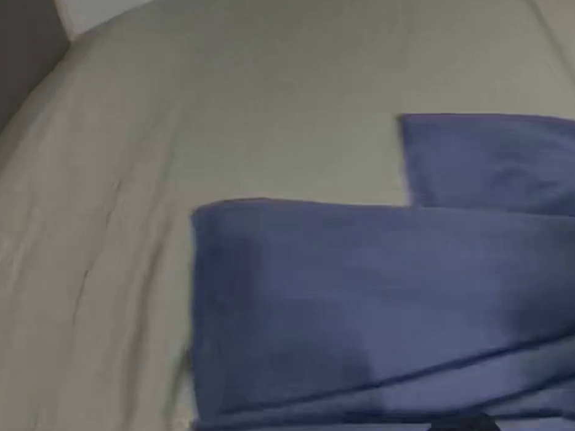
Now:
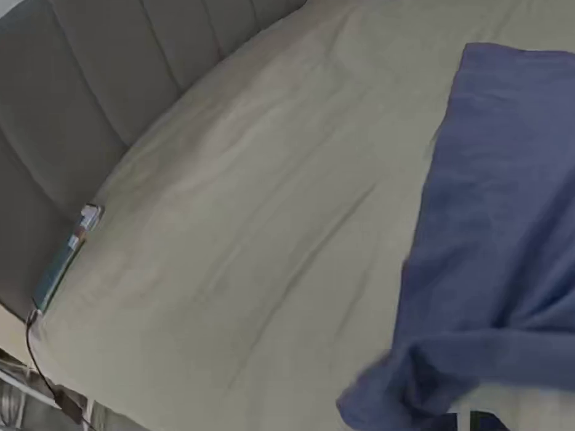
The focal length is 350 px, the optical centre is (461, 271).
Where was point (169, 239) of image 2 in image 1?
out of view
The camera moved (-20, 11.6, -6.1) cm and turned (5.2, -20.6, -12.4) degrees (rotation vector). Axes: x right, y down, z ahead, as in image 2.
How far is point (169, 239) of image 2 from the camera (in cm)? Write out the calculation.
Match in image 1: out of view, so can't triangulate
Depth ≈ 26.4 cm
